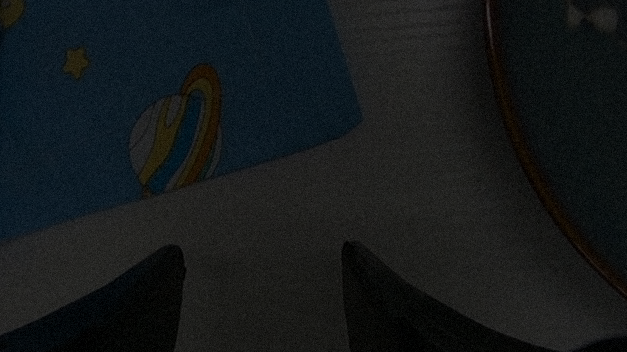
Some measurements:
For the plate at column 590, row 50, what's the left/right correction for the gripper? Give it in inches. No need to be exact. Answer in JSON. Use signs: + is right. {"right_in": 4}
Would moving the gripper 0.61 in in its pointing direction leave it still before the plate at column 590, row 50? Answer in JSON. {"answer": true}
